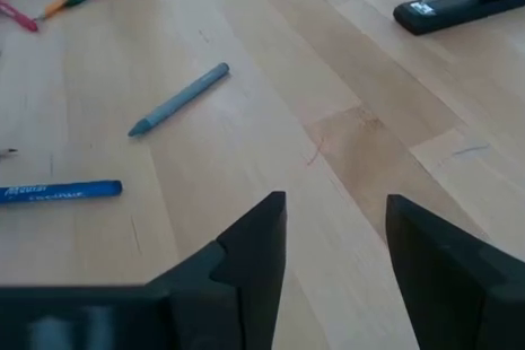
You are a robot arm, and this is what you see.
Q1. The blue crayon near <99, 187> sideways from the fingers: how far in centimeters? Use a full sentence.
A1. The sideways correction needed to align the end effector with the blue crayon near <99, 187> is 12.4 cm left.

Q2. Work out how far the blue crayon near <99, 187> is from the camera's viewpoint. In centimeters, please. Use a full sentence.
A2. Along the camera's viewing axis, the blue crayon near <99, 187> is 20.2 cm out.

